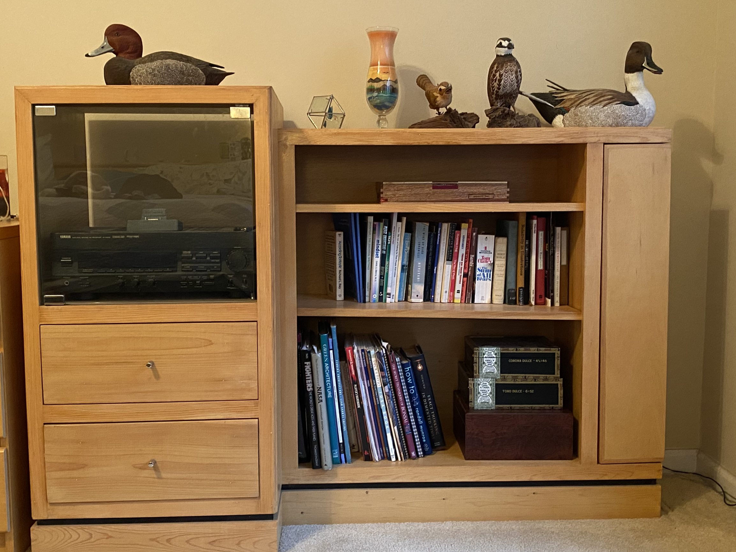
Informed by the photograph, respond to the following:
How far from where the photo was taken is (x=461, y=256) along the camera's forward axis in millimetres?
2088

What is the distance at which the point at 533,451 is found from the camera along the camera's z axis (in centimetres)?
201

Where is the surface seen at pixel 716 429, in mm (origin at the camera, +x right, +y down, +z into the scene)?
(1105, 486, 2245)

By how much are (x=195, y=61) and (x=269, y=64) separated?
0.40 m

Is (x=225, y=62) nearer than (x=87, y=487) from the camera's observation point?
No

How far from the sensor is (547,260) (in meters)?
2.08

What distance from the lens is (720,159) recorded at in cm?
221

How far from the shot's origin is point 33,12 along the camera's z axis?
2.16 meters

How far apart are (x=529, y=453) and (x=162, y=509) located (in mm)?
1010

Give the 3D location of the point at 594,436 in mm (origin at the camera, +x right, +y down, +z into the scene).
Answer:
(632, 446, 1971)

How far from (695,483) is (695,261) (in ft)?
2.33

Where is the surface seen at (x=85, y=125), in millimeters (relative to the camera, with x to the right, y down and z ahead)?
(-684, -364, 1709)

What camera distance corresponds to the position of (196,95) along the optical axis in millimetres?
1711

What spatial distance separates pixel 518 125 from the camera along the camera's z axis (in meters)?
2.00

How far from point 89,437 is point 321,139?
96cm

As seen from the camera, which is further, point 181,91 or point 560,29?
point 560,29

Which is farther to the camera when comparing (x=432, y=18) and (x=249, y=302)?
(x=432, y=18)

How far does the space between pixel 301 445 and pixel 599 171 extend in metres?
1.13

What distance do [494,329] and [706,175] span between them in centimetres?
83

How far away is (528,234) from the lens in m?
2.09

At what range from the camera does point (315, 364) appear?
1980 mm
